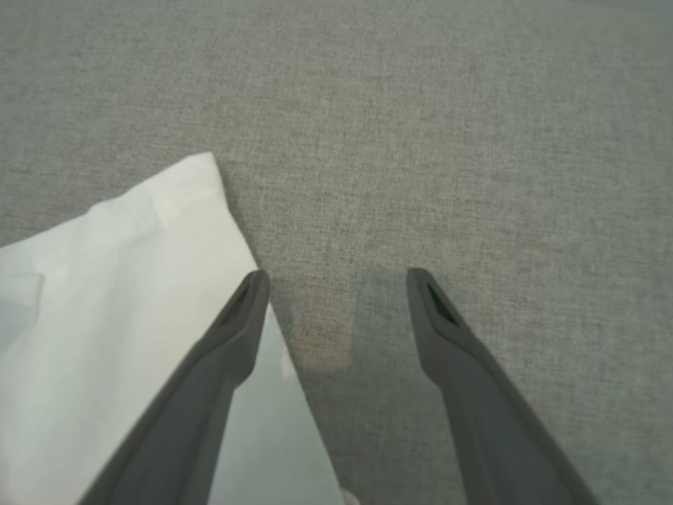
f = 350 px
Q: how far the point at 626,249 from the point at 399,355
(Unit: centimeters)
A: 8.8
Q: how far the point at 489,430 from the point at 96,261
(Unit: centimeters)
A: 12.8
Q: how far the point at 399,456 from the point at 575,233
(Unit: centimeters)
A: 9.7
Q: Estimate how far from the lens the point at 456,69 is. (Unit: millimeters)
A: 143
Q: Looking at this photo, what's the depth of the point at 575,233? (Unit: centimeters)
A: 12.3
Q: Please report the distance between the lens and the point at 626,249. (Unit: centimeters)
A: 12.2
